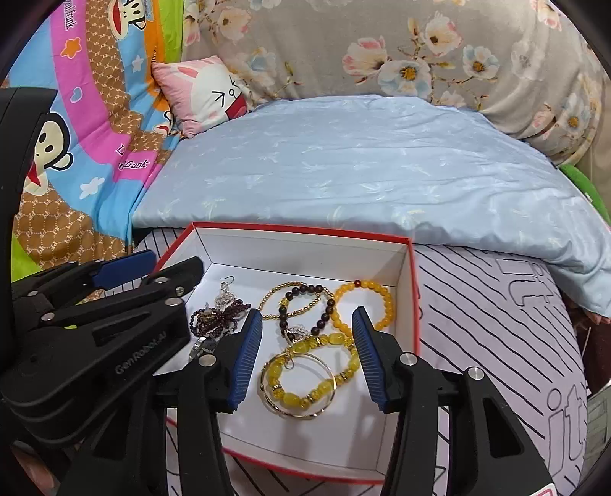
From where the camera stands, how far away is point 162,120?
556mm

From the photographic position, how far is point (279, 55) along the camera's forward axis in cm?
68.9

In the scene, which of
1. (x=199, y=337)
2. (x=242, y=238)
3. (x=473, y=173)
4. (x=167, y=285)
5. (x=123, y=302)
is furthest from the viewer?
(x=473, y=173)

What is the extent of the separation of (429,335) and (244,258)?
208 mm

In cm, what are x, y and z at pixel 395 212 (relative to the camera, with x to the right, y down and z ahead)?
(10.5, -5.2, 26.3)

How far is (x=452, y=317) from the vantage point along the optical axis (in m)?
0.194

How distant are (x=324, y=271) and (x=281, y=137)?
410 millimetres

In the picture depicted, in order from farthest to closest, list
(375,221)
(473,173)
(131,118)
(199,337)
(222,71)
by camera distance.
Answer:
1. (222,71)
2. (131,118)
3. (473,173)
4. (375,221)
5. (199,337)

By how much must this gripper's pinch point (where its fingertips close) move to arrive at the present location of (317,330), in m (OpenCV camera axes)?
(0.008, 0.026, 0.065)

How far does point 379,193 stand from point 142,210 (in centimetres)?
39.2

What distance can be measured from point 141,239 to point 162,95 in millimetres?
639

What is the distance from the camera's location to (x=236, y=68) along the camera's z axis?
2.456 ft

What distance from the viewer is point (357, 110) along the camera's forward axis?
690 millimetres

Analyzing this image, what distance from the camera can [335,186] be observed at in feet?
1.050

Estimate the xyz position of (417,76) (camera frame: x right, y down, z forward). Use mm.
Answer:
(436, -710, 653)

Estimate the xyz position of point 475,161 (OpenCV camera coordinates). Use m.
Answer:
(0.369, -0.209, 0.390)

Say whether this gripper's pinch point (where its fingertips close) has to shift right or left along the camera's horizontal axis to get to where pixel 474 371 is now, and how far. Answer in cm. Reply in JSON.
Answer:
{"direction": "right", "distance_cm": 6.0}

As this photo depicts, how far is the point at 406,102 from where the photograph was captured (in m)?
0.710

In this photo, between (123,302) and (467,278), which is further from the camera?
(467,278)

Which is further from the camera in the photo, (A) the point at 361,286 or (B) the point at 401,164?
(B) the point at 401,164

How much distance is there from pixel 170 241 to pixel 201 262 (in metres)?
0.235

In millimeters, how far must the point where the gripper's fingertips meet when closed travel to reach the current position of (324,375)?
76

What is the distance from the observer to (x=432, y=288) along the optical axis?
0.732 feet

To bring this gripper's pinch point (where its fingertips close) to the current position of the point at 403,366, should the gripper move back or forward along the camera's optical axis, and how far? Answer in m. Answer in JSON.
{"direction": "back", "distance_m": 0.058}

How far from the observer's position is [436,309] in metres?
0.204

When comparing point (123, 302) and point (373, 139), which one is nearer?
point (123, 302)

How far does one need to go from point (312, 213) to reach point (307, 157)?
0.605ft
